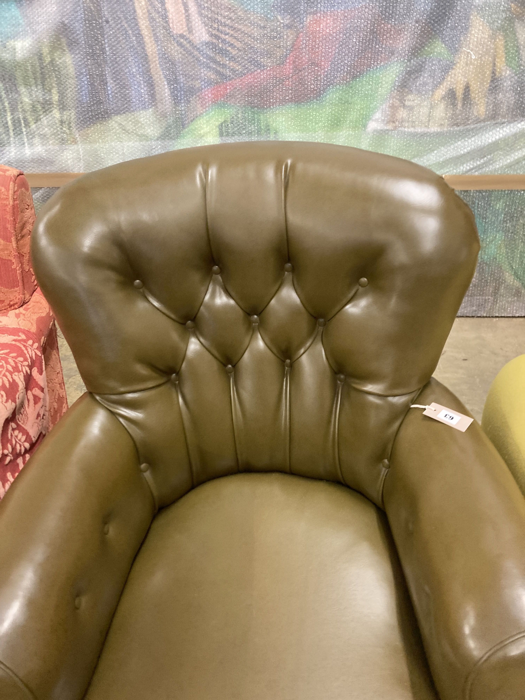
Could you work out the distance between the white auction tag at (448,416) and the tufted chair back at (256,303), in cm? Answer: 34.7
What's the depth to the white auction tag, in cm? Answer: 110.5
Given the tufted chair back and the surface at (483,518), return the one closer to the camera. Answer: surface at (483,518)
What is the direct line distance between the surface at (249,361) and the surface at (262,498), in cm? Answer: 22.4
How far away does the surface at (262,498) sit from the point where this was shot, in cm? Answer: 120.1
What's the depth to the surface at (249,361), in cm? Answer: 121.6
